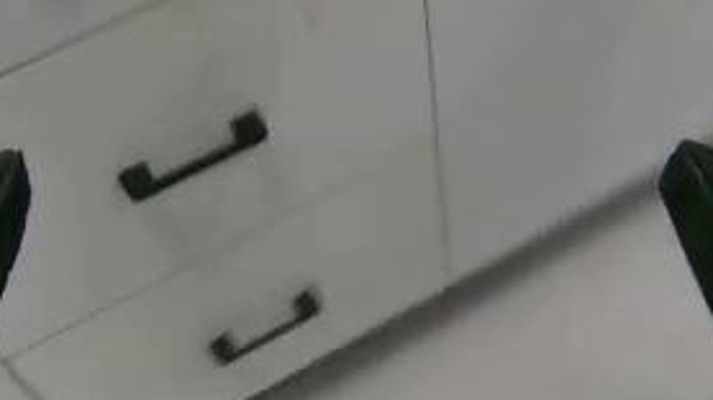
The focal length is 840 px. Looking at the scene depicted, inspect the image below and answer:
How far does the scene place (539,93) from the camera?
581mm

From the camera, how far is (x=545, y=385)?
0.66m

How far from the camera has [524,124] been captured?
593mm

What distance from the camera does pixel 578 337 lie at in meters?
0.65

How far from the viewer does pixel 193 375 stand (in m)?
0.61

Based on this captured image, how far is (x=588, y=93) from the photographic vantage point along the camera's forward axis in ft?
1.89
